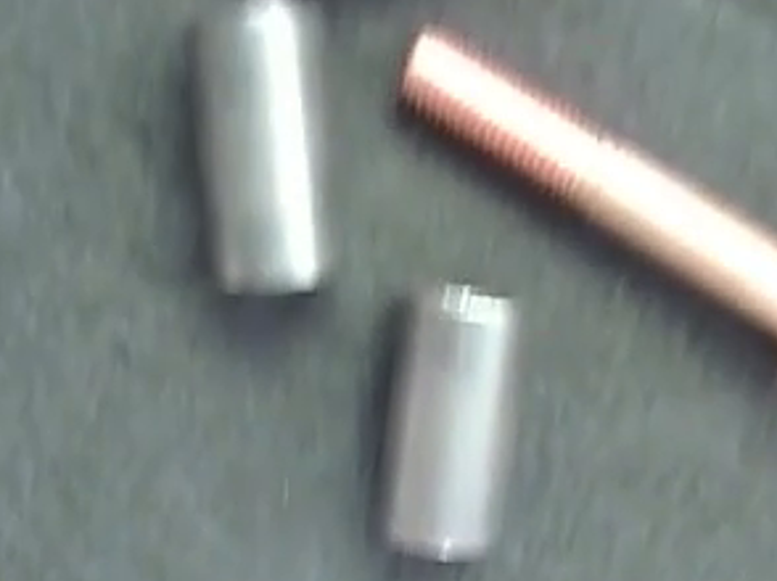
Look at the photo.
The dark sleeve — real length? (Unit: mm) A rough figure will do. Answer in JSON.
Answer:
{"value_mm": 42}
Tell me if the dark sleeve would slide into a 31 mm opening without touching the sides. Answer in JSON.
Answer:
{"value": true}
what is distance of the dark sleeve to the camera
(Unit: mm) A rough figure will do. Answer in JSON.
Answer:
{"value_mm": 178}
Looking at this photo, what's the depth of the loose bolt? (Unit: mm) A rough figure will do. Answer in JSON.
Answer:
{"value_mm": 165}
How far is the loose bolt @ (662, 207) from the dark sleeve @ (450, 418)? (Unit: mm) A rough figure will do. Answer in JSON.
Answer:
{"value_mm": 42}
